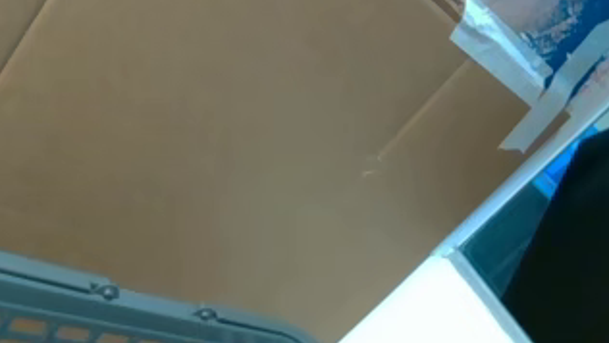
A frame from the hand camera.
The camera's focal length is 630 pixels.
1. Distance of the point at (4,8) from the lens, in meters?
0.426 m
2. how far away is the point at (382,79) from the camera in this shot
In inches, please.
24.2 in
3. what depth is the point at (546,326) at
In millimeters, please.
771 mm
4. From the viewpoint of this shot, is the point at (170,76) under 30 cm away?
No
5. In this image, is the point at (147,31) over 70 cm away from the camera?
No
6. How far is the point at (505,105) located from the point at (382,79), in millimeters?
184 mm
